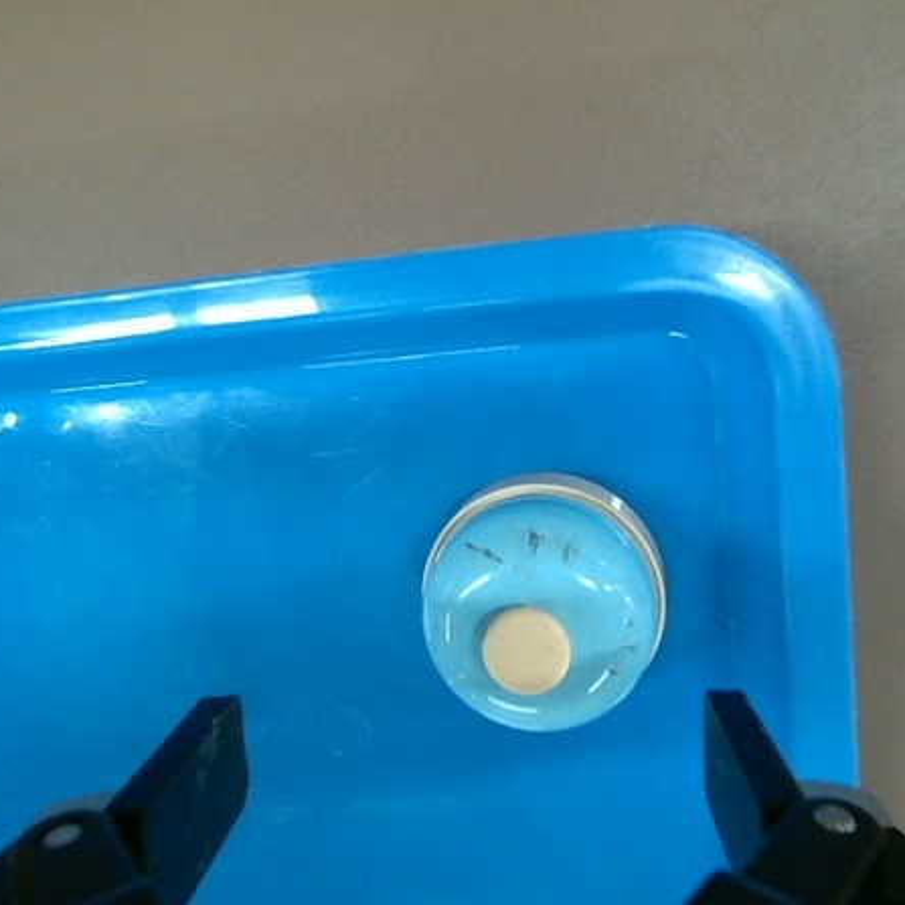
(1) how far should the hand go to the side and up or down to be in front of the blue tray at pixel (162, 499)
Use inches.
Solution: Left: 3.7 in, then up: 1.2 in.
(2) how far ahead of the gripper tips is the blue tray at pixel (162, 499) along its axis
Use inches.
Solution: 2.7 in.
